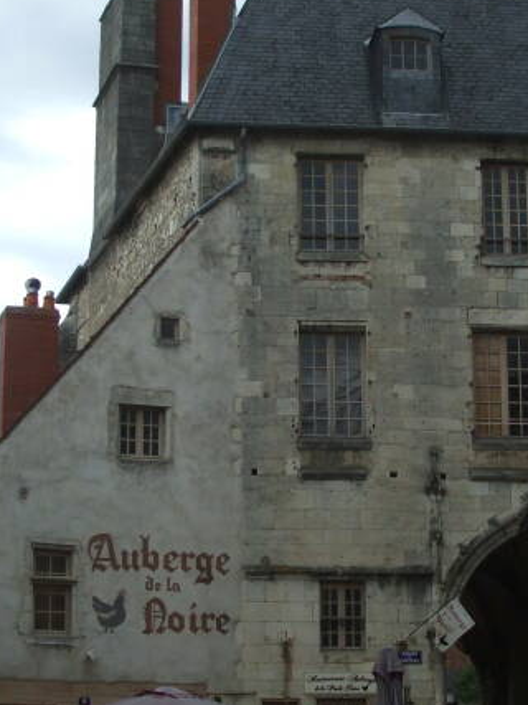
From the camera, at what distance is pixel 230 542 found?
1102 inches

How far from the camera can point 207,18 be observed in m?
33.0

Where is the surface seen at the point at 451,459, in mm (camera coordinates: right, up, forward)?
(2727, -1561, 28626)

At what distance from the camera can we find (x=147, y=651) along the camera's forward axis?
1074 inches

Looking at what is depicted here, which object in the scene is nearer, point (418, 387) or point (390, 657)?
point (390, 657)

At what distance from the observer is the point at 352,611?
1107 inches

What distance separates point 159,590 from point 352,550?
2841mm

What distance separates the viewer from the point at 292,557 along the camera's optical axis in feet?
92.1

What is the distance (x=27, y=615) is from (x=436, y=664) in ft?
19.3

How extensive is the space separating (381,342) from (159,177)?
17.4 ft

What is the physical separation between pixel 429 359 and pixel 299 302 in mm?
2084

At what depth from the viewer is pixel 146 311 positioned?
93.3 feet

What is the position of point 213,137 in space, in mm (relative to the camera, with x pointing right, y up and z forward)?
(-745, 3179, 29214)

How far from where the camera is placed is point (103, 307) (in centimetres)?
3634

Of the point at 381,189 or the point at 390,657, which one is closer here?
the point at 390,657

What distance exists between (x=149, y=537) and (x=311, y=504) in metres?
2.41

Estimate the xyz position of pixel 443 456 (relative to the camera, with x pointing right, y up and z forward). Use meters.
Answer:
(2.61, -1.51, 28.61)

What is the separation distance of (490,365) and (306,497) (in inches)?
135

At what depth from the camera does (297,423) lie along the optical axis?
28524 mm

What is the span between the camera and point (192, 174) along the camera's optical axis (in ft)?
97.5

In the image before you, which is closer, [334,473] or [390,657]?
[390,657]
